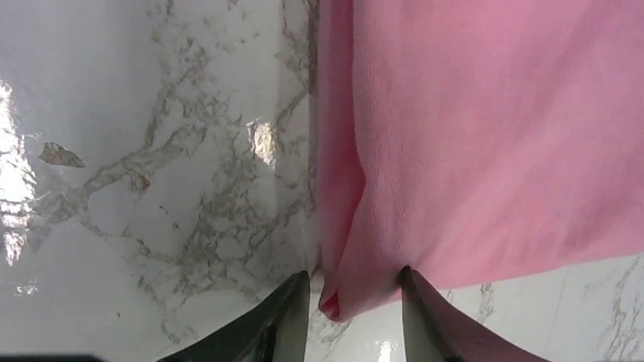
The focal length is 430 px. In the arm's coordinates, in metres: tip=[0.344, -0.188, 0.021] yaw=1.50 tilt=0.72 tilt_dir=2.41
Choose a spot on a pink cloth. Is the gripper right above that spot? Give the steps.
Pink cloth: pixel (511, 108)
Spot straight below the gripper: (352, 282)
Error right in the picture: about 0.060 m
Error up in the picture: about 0.056 m
Picture right, in the arm's axes = (cos(yaw), sin(yaw)) = (cos(1.50), sin(1.50)) = (0.071, 0.997)
Picture up, in the arm's axes = (-sin(yaw), cos(yaw)) = (-0.997, 0.071)
Move = error right * picture right + error up * picture up = 0.060 * (0.071, 0.997) + 0.056 * (-0.997, 0.071) = (-0.052, 0.064) m
New position = tip + move = (0.344, -0.188) + (-0.052, 0.064) = (0.292, -0.124) m
Distance to move = sqrt((-0.052)^2 + 0.064^2) = 0.082 m
Lined up (within 0.02 m)? 0.082 >= 0.02, so no
